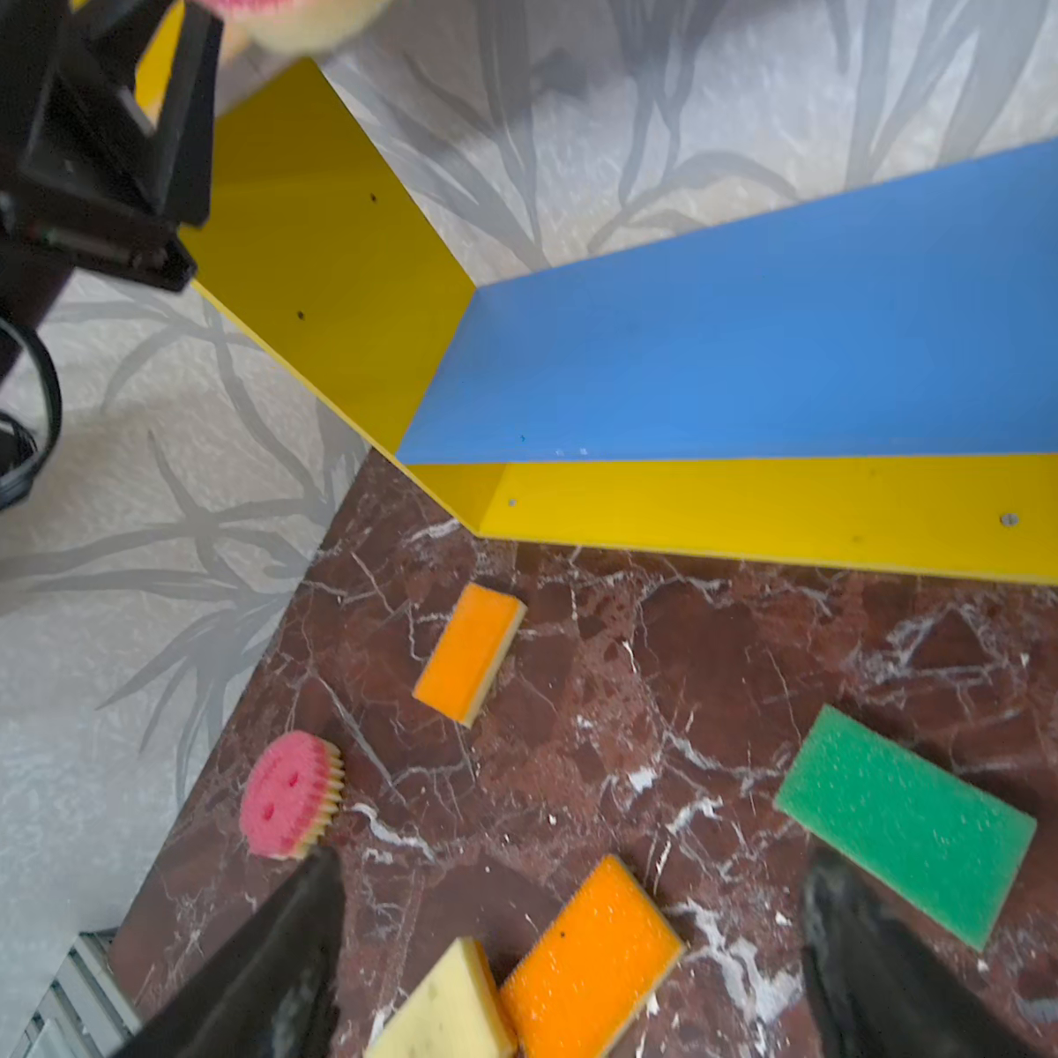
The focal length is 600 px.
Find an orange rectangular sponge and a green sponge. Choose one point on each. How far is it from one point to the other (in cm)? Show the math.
Orange rectangular sponge: at (582, 982), depth ≈ 37.6 cm
Green sponge: at (929, 831), depth ≈ 32.5 cm
Difference in the image plane ≈ 22.0 cm
Depth difference = 37.6 - 32.5 = 5.1 cm
Total distance = √(difference in the image plane² + depth difference²) = √(22.0² + 5.1²) = 22.6 cm
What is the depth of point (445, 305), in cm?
59.0
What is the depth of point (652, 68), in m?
0.432
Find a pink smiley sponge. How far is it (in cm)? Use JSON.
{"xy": [294, 784], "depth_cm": 56.2}
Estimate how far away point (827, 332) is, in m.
0.364
